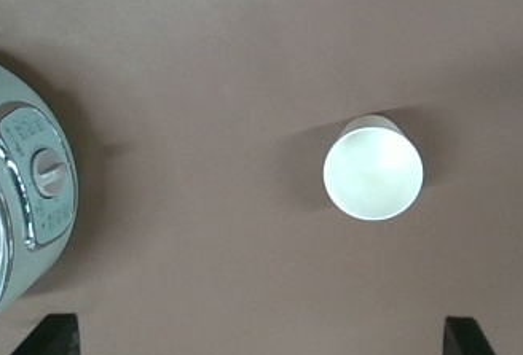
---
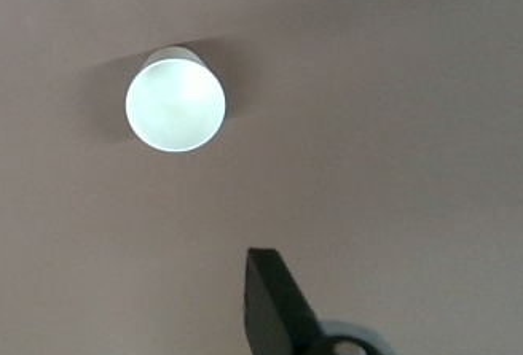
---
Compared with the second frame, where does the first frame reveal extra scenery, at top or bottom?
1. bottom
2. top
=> 2.
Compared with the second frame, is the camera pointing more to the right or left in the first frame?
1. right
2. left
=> 2.
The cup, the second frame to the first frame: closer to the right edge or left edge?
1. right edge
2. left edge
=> 1.
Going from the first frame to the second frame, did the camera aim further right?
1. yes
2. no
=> 1.
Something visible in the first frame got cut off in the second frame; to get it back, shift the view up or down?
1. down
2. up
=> 2.
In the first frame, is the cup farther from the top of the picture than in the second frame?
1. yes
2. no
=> 1.
